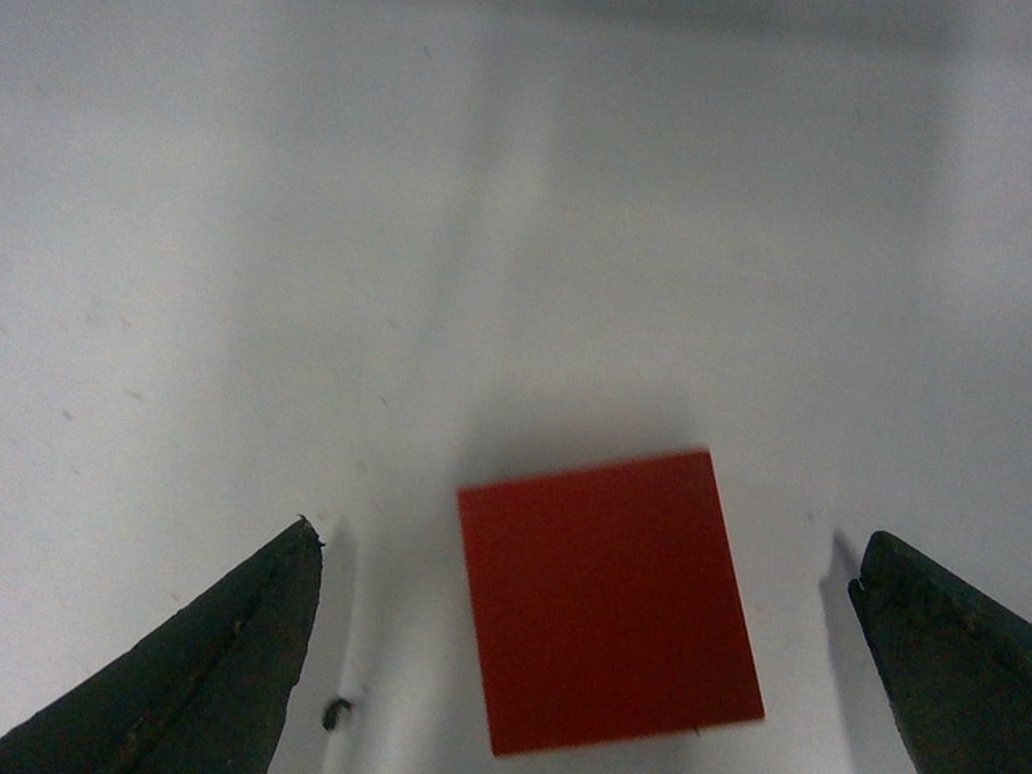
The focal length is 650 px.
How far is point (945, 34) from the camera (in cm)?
13.5
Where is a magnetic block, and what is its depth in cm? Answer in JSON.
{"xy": [608, 600], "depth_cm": 8.5}
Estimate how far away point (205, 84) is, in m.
0.14
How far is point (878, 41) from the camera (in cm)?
13.6
